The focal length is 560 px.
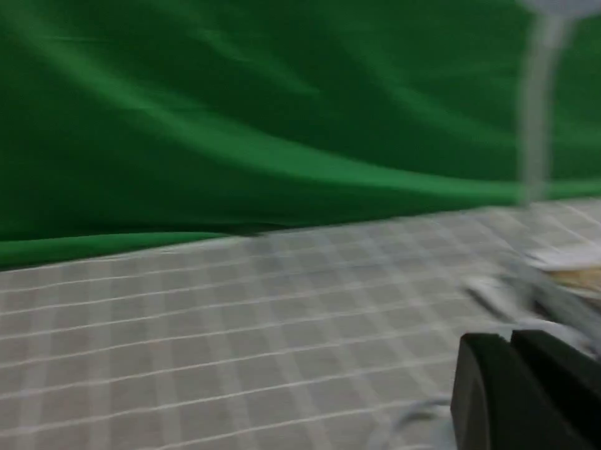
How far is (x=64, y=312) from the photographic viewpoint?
0.539 metres

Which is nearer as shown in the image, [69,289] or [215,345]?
[215,345]

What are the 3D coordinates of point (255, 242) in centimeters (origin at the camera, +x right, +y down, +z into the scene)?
(-5.1, 2.0, 64.3)

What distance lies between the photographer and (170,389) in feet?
1.448

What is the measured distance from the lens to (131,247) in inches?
24.94

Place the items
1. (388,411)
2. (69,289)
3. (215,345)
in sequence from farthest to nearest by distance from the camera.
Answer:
1. (69,289)
2. (215,345)
3. (388,411)

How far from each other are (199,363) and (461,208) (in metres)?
0.385

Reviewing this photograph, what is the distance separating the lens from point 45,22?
0.506 m

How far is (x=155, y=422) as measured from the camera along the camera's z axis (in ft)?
1.351

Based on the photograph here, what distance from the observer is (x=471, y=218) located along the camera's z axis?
2.208 feet

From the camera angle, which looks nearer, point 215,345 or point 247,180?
point 215,345

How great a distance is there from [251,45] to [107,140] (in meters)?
0.170

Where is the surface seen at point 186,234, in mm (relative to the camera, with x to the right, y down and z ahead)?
(-129, 11, 638)

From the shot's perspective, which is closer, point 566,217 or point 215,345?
point 215,345

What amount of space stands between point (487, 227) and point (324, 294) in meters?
0.225

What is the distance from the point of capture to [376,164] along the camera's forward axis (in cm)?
66.0

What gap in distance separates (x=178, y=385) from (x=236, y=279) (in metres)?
0.153

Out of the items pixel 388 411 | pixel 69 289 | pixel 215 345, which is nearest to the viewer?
pixel 388 411

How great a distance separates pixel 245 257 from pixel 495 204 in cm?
31.9

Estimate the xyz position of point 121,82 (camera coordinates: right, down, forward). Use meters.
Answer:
(-0.172, -0.137, 0.544)

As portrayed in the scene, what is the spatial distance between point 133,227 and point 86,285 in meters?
0.084

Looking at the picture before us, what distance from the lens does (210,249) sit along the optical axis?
0.632m

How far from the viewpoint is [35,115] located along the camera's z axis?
537 millimetres
